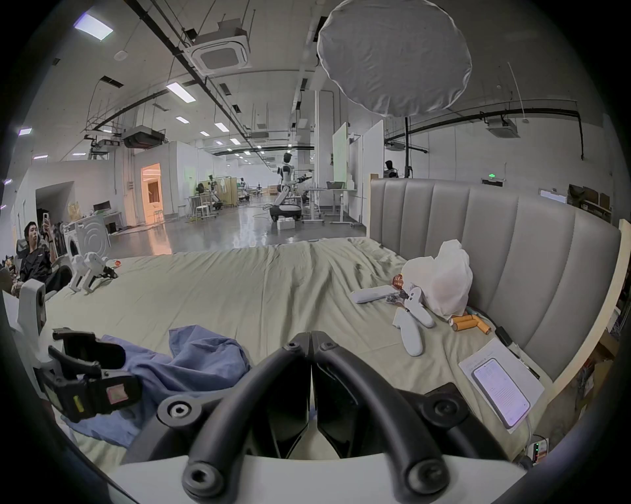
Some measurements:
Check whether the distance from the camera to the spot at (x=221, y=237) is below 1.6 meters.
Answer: no
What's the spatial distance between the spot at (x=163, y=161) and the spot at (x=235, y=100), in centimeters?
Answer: 338.2 centimeters
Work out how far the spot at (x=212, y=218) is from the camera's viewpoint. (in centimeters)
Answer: 493.0 centimeters
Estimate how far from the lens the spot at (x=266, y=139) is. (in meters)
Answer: 6.248 meters
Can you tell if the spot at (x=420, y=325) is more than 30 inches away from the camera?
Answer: no
